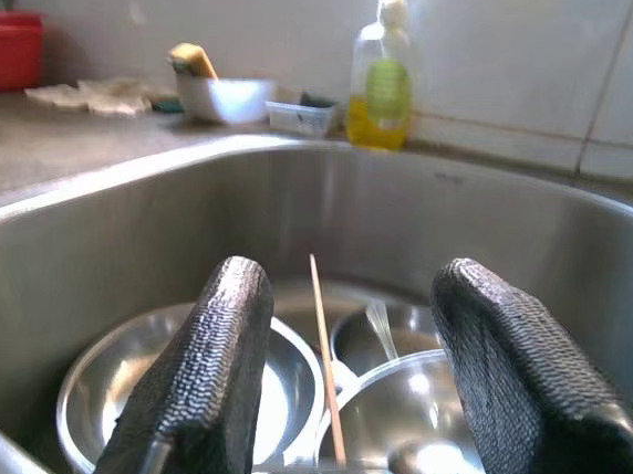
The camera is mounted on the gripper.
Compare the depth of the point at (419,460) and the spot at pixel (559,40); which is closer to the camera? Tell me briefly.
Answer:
Closer: the point at (419,460)
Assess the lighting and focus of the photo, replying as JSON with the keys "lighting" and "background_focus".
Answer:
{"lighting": "bright, with shiny reflections on the metal", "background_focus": "blurry"}
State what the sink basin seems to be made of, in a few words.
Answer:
Shiny metal, likely stainless steel
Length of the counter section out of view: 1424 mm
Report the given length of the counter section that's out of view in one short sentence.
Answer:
The out-of-view counter section is 1424 mm long.
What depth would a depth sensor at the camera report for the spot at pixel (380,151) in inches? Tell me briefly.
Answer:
19.9 in or so.
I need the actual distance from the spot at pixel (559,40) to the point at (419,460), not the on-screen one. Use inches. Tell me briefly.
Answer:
~16.3 in
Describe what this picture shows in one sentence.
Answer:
Two dark, textured gripper fingers reach into a metal sink holding shiny metal bowls, a utensil and a thin wooden stick, with a bottle of yellow liquid and other items on the counter behind.
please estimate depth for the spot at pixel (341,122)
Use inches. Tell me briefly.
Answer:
Close to 22.2 in.
